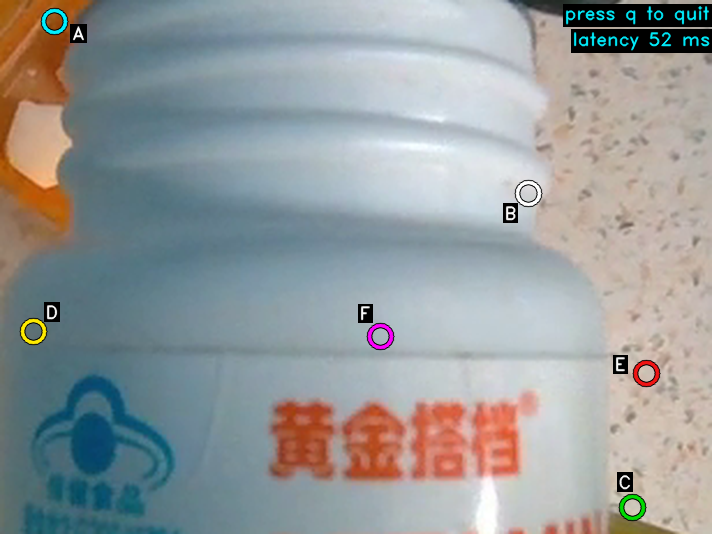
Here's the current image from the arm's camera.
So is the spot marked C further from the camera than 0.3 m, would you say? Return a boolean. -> False
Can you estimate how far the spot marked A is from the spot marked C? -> I'd say 0.148 m.
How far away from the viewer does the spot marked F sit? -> Maybe 0.052 m.
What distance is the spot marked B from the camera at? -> Roughly 0.065 m.
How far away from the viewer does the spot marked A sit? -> 0.126 m from the camera.
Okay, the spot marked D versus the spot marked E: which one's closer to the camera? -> The spot marked D is the nearer one.
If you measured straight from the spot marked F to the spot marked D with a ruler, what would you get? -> Straight line: 0.023 m.
